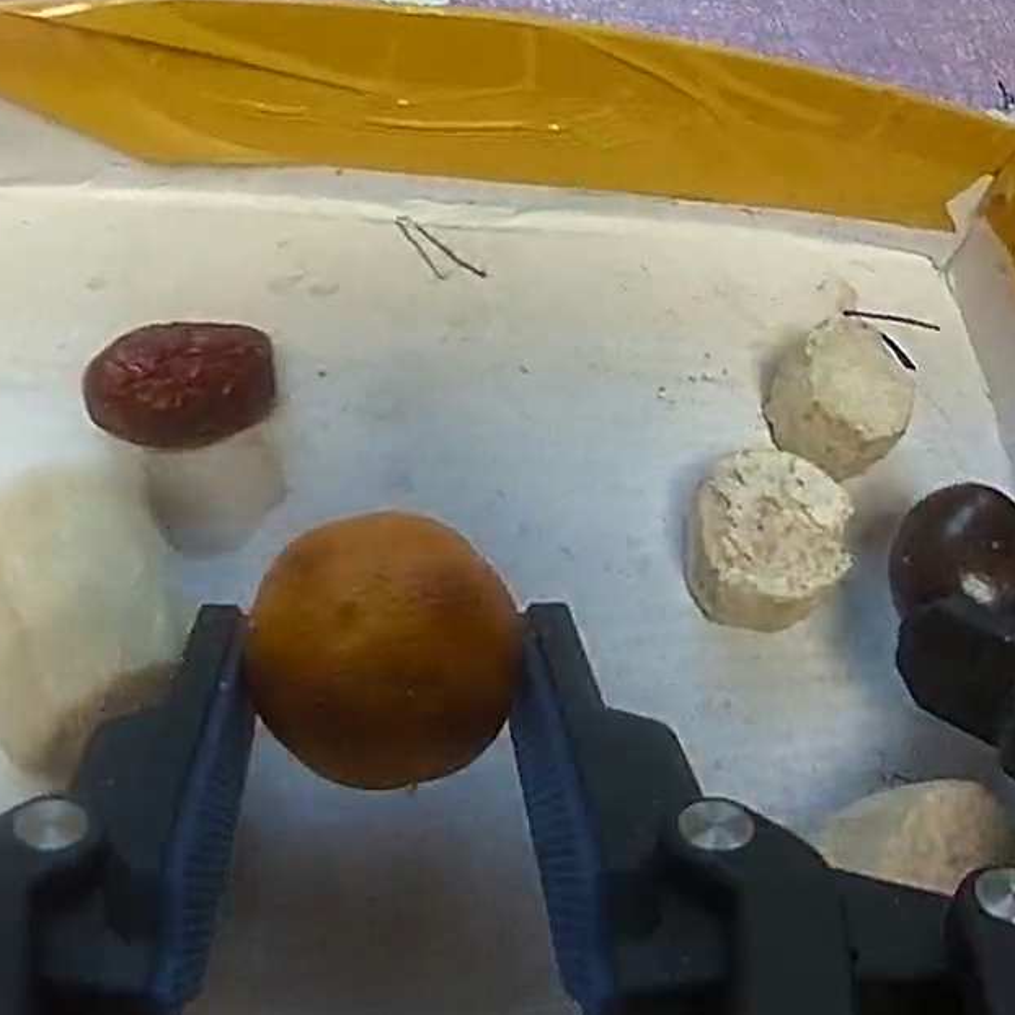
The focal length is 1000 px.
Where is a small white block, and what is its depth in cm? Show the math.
Pixel: (211, 491)
Edge pixels: (208, 448), (230, 552)
Apparent size = sqrt((230 - 208)^2 + (552 - 448)^2) = 106 px
Actual size ≈ 1.7 cm
Depth = focal length * actual size / apparent size = 1000 * 1.7 / 106 = 16.0 cm
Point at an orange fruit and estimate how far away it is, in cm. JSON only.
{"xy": [382, 650], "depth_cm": 10.1}
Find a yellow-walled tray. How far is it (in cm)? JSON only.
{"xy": [425, 84], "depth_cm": 16.5}
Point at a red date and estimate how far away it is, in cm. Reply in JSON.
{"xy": [175, 381], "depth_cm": 14.7}
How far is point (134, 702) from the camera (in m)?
0.116
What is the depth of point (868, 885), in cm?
7.1
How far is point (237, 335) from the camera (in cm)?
15.2
